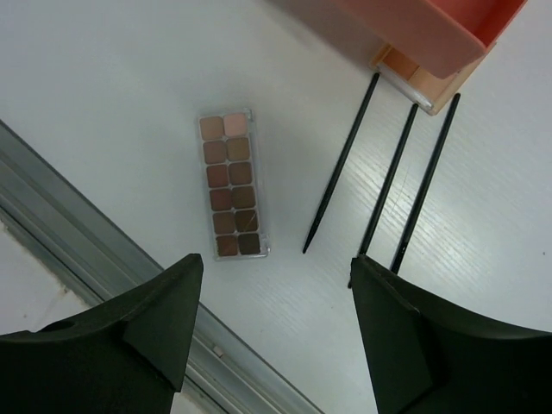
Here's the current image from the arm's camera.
Please report the distance between the lens and pixel (218, 393). 0.332 m.
How far into the scene is pixel (99, 246), counting from the camera? 0.331 m.
How much further from the camera does pixel (338, 388) appear to be than pixel (408, 32)? 0.139 m.
If I'm looking through this camera, how far away is pixel (506, 304)? 0.283 m.
What depth would a depth sensor at the camera report for pixel (516, 187)? 0.271 m.
